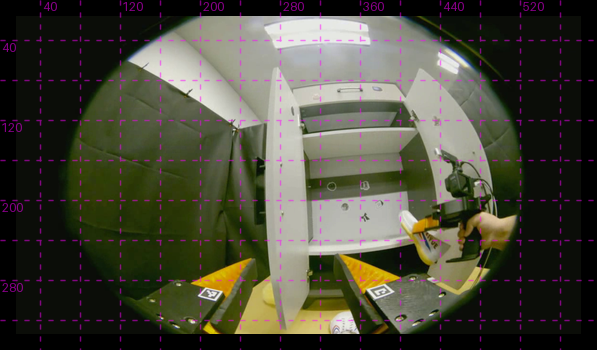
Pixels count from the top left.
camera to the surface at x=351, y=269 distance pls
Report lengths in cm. Somewhere near 10.3 cm.
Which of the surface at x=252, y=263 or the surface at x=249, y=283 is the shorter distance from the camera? The surface at x=249, y=283 is the nearer one.
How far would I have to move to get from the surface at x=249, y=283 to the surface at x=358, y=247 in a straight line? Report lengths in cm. Just about 44.1 cm.
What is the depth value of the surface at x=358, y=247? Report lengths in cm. 42.9 cm.
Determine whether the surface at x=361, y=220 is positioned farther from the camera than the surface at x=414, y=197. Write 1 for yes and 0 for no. 1
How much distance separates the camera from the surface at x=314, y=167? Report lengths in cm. It's about 78.9 cm away.
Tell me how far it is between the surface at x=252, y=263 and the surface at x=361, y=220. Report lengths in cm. Roughly 62.6 cm in a straight line.
